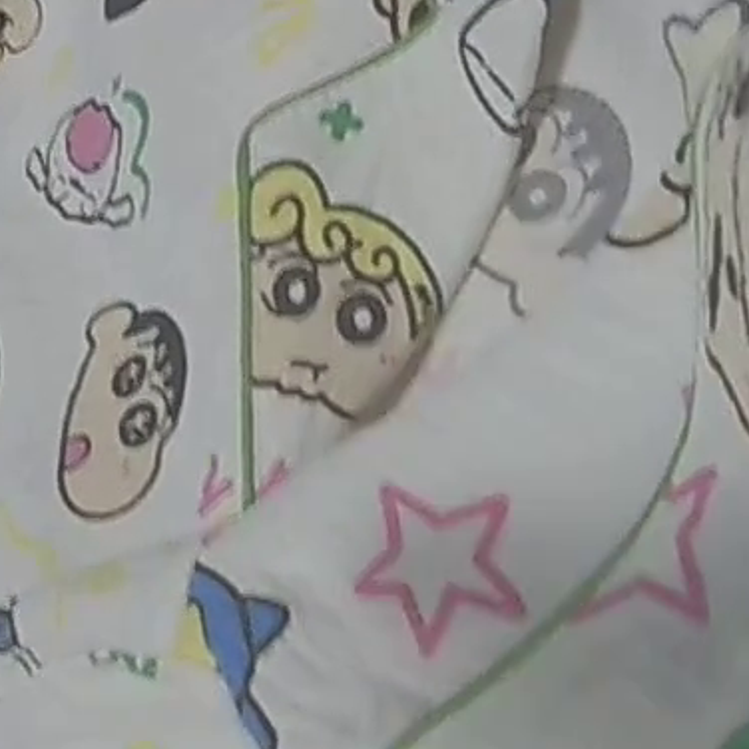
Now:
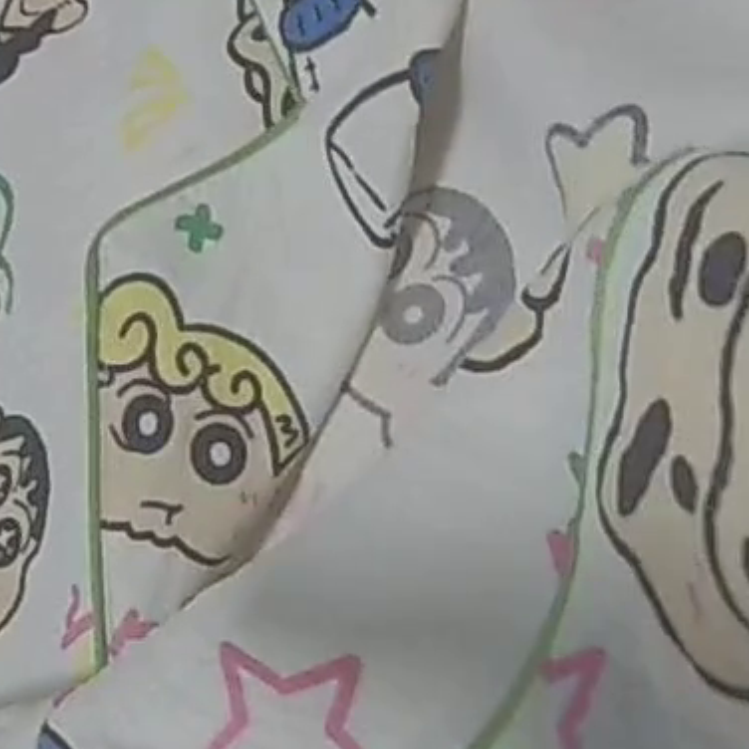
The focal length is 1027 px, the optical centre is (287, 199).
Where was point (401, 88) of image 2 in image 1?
out of view
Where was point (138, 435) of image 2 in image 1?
[287, 302]
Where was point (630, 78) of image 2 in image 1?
out of view
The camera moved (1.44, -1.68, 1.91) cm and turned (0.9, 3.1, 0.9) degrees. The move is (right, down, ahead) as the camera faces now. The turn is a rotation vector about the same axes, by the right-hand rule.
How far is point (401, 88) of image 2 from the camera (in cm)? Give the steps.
Same point in image 1: out of view, so can't triangulate
Depth by eye ≈ 15.9 cm
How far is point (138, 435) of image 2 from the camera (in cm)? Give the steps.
Same point in image 1: (287, 302)
Lens distortion: small
Corrected for the turn = (287, 302) rotated by (-0.9, -3.1, -0.9) degrees = (233, 319)
Shift in y = 319 − 435 = -116 px
Pixels from centre = 319 − 199 = 120 px
Depth = (focal length × move down − pixels from centre × move ahead) / shift = (1027 × (-1.68) − 120 × 1.91) / (-116) = (-1725.36 − 229.2) / (-116) = -1954.56 / (-116) = 16.8 cm
